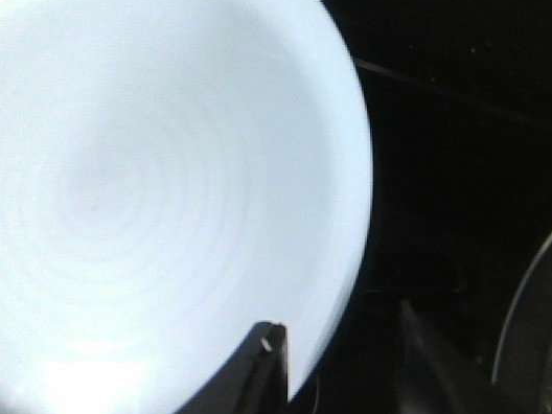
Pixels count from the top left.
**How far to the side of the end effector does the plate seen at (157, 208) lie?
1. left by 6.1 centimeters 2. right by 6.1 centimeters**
1.

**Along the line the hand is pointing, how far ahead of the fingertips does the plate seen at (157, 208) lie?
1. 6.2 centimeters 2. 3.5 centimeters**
1.

